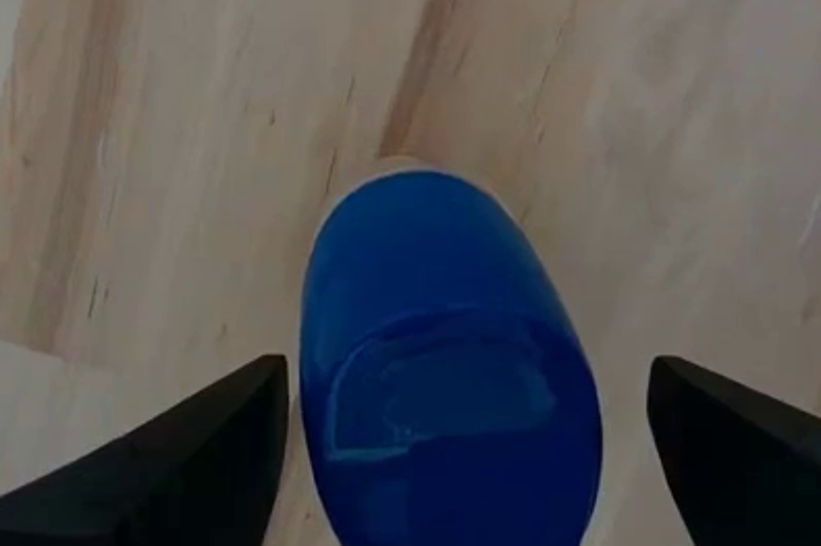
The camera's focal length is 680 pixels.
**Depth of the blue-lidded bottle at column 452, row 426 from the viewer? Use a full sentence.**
As far as I can tell, the blue-lidded bottle at column 452, row 426 is 3.2 in from the camera.

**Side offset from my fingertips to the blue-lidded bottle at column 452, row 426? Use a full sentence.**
The side-to-side move that centers the gripper on the blue-lidded bottle at column 452, row 426 is 0.2 in to the left.

